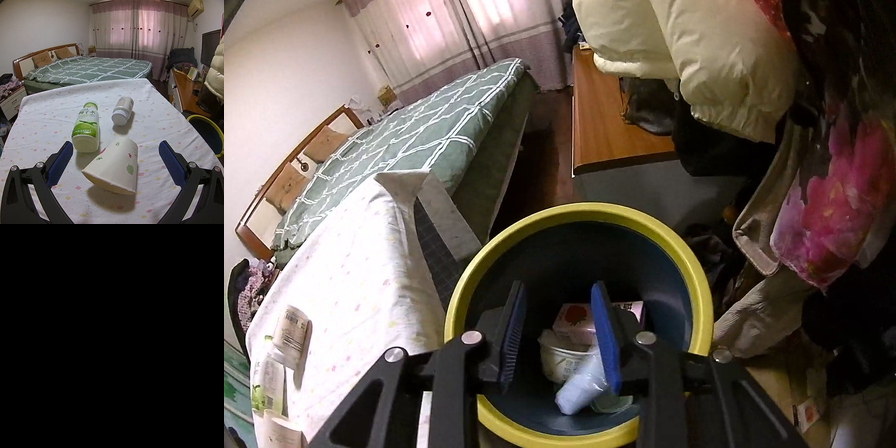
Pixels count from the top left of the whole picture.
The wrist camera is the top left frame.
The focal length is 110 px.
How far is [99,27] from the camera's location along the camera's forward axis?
257.9 centimetres

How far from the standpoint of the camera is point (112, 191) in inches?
5.56

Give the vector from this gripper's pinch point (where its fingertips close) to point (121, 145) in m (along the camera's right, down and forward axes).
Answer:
(0.012, 0.017, 0.035)

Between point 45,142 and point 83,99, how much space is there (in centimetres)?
21.7

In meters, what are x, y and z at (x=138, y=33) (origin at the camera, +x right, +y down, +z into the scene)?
(0.726, -2.199, 2.272)

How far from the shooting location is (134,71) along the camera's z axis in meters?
1.301

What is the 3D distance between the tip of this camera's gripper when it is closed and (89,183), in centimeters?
10.5

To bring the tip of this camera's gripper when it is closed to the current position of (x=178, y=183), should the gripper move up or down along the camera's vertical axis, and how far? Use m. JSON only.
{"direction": "down", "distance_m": 0.019}

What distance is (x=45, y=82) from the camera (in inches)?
47.26

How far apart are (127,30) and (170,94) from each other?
7.382ft

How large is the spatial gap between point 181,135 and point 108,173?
0.228m

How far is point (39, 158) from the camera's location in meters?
0.185

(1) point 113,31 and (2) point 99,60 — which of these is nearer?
(2) point 99,60

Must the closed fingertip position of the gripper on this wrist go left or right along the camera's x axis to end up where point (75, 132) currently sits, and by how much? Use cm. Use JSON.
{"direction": "left", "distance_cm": 7.1}

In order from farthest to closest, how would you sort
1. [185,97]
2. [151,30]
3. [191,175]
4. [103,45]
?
[103,45] > [151,30] > [185,97] > [191,175]

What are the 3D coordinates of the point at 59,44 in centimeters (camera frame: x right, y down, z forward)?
(-138.3, -175.1, 209.5)

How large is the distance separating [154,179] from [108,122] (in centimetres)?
18.5

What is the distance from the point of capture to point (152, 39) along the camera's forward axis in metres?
2.221

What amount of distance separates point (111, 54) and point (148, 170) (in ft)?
11.076

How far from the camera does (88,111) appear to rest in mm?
241

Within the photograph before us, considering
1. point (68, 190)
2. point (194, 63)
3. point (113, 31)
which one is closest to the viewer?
point (68, 190)

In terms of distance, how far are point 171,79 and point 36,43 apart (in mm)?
2893

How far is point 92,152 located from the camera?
0.213m

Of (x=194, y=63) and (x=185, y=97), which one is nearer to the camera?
(x=185, y=97)

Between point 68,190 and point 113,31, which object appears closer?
point 68,190

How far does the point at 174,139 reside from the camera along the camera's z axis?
0.232m

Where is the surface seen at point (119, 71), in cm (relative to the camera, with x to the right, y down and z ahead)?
(10.0, -52.8, 130.8)
